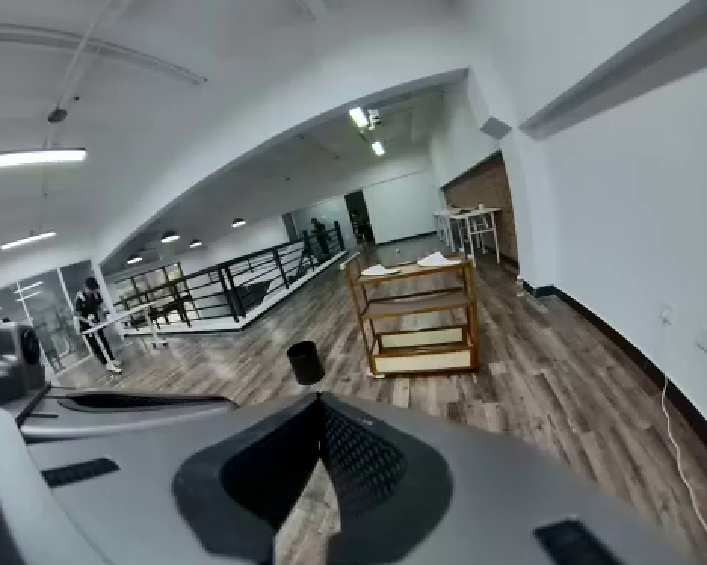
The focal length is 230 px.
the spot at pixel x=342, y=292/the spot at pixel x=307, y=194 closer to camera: The spot at pixel x=342, y=292.
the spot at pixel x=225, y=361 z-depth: 2.16 m.
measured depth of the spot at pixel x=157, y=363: 2.42 m.
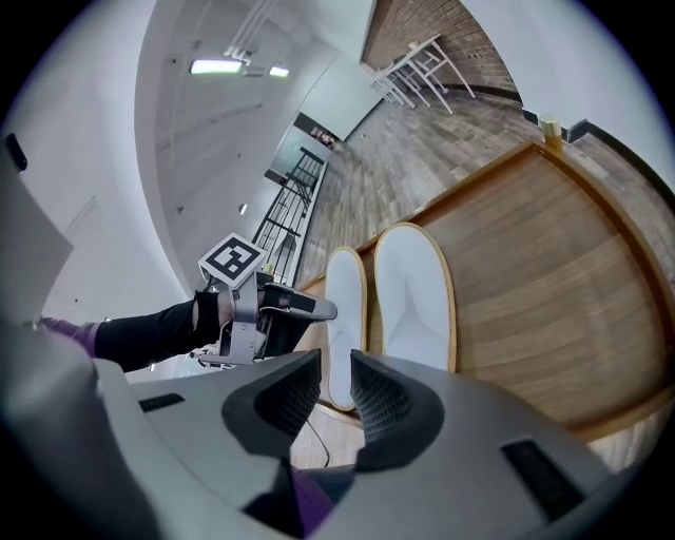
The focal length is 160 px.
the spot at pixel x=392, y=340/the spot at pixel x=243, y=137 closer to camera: The spot at pixel x=392, y=340.
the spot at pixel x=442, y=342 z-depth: 0.14 m.
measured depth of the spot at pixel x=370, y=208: 1.69 m.
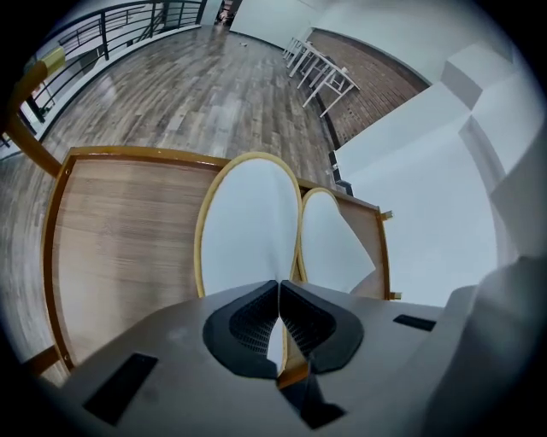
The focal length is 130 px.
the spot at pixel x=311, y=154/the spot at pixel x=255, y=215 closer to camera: The spot at pixel x=255, y=215.
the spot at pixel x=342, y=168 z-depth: 1.32 m.
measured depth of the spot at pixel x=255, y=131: 1.04 m.
